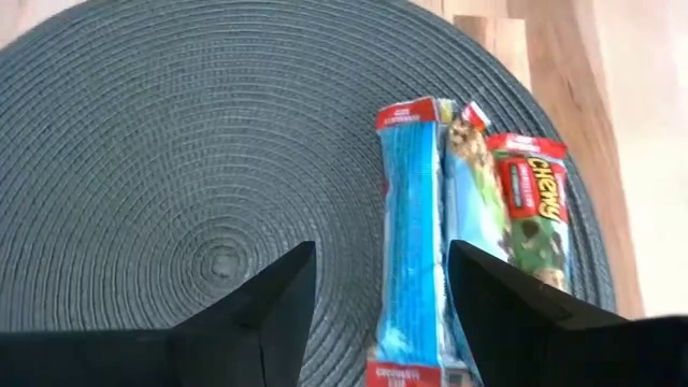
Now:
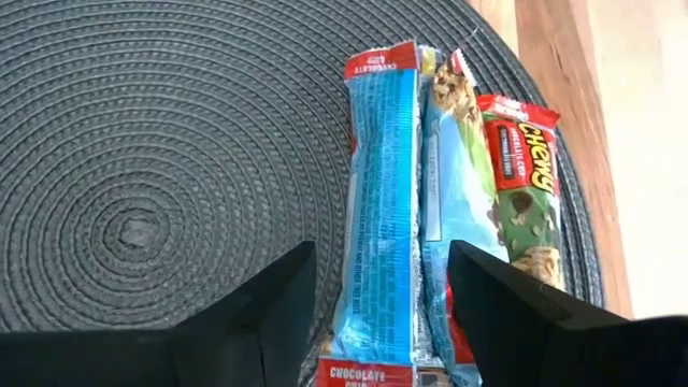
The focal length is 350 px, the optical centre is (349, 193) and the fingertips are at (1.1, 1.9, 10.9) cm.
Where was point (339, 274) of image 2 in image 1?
[380, 293]
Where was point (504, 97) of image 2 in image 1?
[516, 133]
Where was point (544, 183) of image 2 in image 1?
[550, 212]
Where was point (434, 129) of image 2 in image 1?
[452, 173]
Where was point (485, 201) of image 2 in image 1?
[496, 232]
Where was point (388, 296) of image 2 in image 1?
[418, 311]
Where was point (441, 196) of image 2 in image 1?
[459, 229]
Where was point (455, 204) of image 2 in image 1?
[470, 236]
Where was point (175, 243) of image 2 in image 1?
[252, 272]
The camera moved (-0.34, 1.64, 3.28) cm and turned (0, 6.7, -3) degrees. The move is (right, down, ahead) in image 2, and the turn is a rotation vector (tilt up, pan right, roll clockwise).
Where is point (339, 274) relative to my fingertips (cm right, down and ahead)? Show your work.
Same point in image 1: (380, 293)
Lens distortion: small
Corrected for the turn = (380, 293) rotated by (0, -6.7, 3) degrees = (334, 293)
Shift in y = 293 - 274 = 19 px
Pixels from centre = 293 - 193 = 100 px
Depth = (focal length * move down - pixels from centre * move ahead) / shift = (350 * 1.64 - 100 * 3.28) / 19 = (574 - 328) / 19 = 246 / 19 = 12.9 cm
Right of the camera = (x - centre x) * depth / focal length = (339 - 349) * 12.9 / 350 = -0.4 cm
Down from the camera = (y - centre y) * depth / focal length = (274 - 193) * 12.9 / 350 = 3.0 cm
Offset = (right, down, depth) - fingertips = (-0.4, 3.0, 12.9) - (1.1, 1.9, 10.9) = (-1.5, 1.1, 2.0) cm
Between the fingers? maybe
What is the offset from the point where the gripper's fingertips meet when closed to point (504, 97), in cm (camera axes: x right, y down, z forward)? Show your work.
Same point in image 1: (516, 133)
Lens distortion: small
Corrected for the turn = (516, 133) rotated by (0, -6.7, 3) degrees = (471, 143)
Shift in y = 143 - 97 = 46 px
Pixels from centre = 143 - 193 = -50 px
Depth = (focal length * move down - pixels from centre * move ahead) / shift = (350 * 1.64 - (-50) * 3.28) / 46 = (574 - (-164)) / 46 = 738 / 46 = 16.0 cm
Right of the camera = (x - centre x) * depth / focal length = (504 - 349) * 16.0 / 350 = 7.1 cm
Down from the camera = (y - centre y) * depth / focal length = (97 - 193) * 16.0 / 350 = -4.4 cm
Offset = (right, down, depth) - fingertips = (7.1, -4.4, 16.0) - (1.1, 1.9, 10.9) = (6.0, -6.3, 5.1) cm
Between the fingers? no
